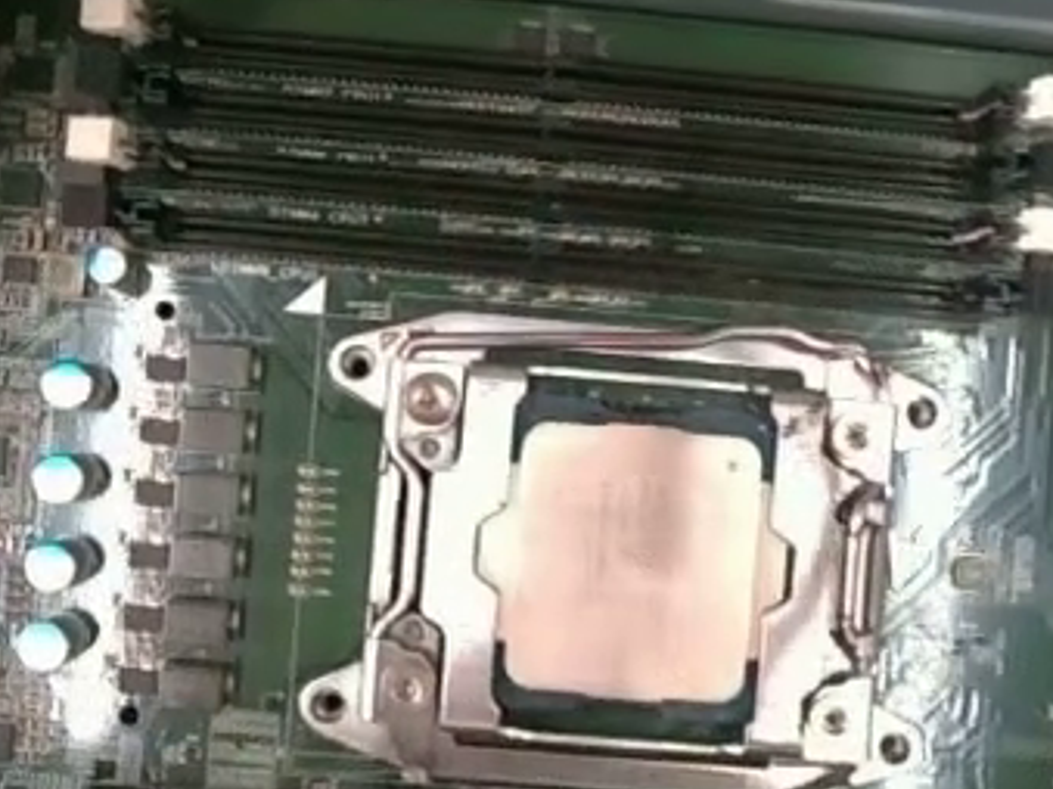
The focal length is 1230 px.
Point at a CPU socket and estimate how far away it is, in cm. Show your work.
Location: (625, 579)
Edge pixels: (377, 541), (883, 572)
Size in the image = √((883 − 377)² + (572 − 541)²) = 507 px
Physical size ≈ 8.3 cm
Distance = focal length × physical size / size in the image = 1230 × 8.3 / 507 = 20.1 cm
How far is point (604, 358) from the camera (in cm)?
20.4
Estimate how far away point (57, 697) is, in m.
0.201
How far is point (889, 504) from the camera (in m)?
0.204
